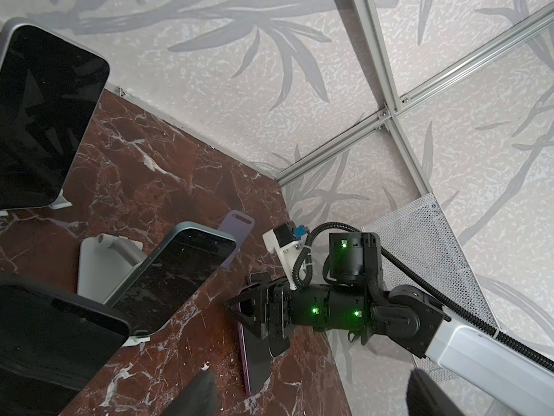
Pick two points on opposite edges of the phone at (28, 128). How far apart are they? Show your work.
Physical span ≈ 14.6 cm
Edges: (1, 209), (61, 36)
Apparent span = √((61 - 1)² + (209 - 36)²) = 183 px
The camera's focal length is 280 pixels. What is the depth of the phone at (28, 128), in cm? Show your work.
Distance = focal length · physical span / apparent span = 280 · 14.6 / 183 = 22.3 cm
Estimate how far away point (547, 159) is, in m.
0.634
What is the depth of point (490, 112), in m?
0.694
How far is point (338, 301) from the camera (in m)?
0.376
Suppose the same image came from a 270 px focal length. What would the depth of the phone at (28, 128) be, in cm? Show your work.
Distance = focal length · physical span / apparent span = 270 · 14.6 / 183 = 21.5 cm
